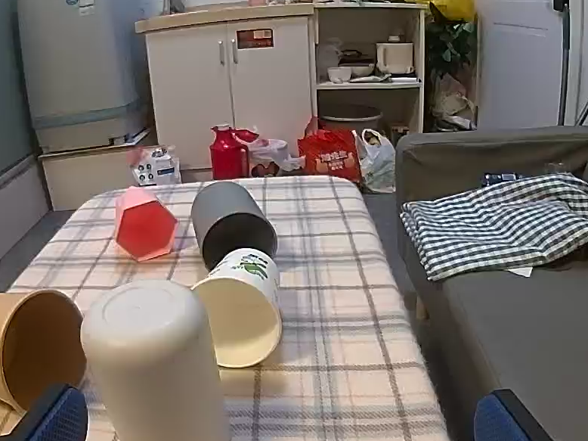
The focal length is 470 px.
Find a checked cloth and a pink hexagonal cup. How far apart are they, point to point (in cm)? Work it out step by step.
Checked cloth: pixel (533, 218), depth ≈ 85.5 cm
Pink hexagonal cup: pixel (147, 225), depth ≈ 47.6 cm
Difference across the image ≈ 65.4 cm
Depth difference = 85.5 - 47.6 = 37.9 cm
Distance = sqrt(difference across the image^2 + depth difference^2) = sqrt(65.4^2 + 37.9^2) = 75.6 cm
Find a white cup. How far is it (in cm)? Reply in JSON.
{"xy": [239, 296], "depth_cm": 31.9}
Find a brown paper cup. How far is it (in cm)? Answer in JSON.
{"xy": [20, 358], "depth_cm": 33.5}
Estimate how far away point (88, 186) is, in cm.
200.8
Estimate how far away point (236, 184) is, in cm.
48.6
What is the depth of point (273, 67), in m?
1.864
